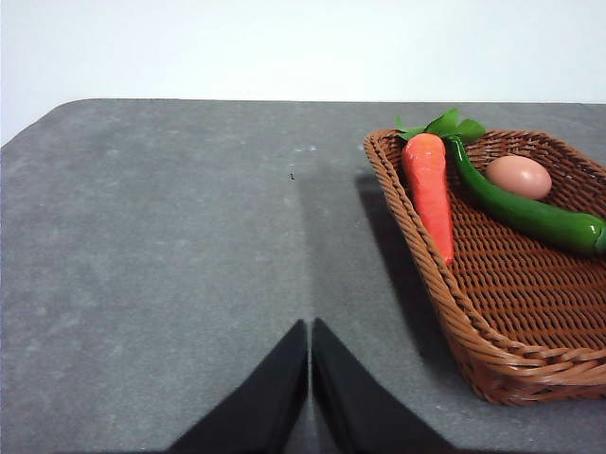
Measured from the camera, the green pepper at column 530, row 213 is fourteen inches away.
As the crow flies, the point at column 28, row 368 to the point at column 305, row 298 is seven inches.
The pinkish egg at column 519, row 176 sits sixteen inches from the camera.
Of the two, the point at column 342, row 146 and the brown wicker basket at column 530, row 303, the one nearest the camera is the brown wicker basket at column 530, row 303.
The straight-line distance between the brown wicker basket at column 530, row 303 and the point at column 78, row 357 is twelve inches.
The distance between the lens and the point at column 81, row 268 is thirteen inches.
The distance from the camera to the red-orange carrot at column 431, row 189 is fourteen inches.
